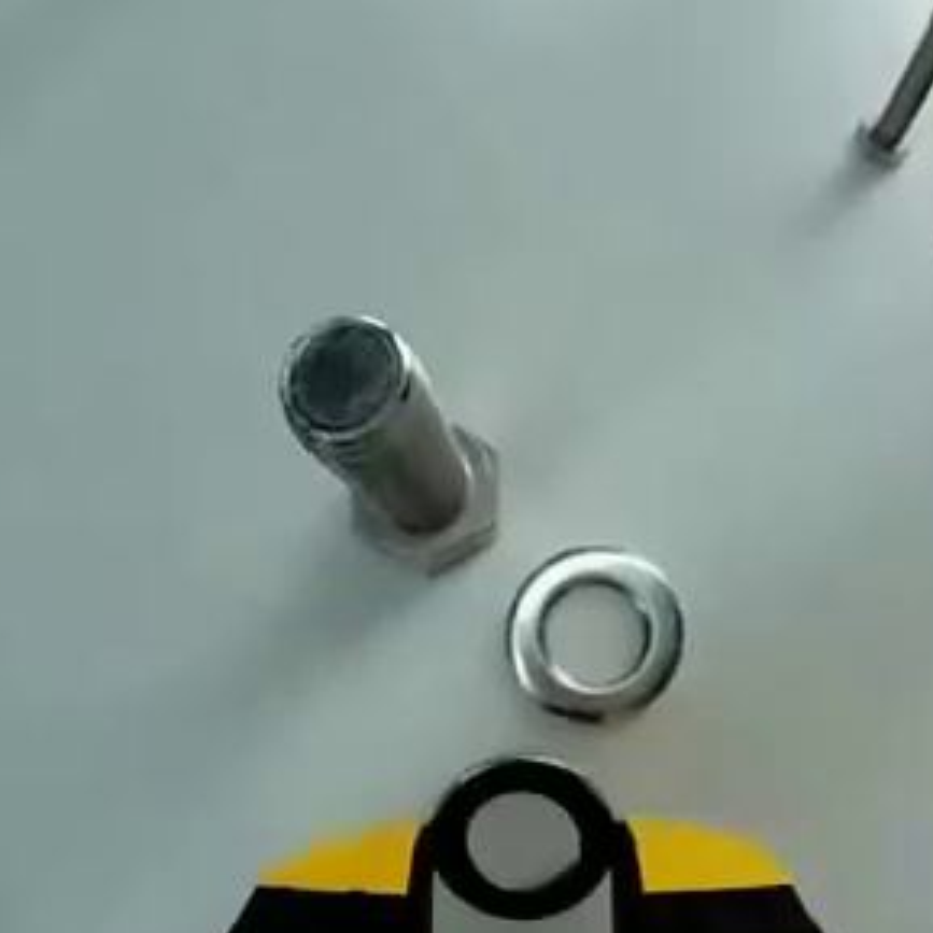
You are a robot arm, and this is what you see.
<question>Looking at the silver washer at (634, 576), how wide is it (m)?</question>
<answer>0.037</answer>
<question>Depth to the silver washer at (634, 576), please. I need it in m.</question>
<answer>0.144</answer>
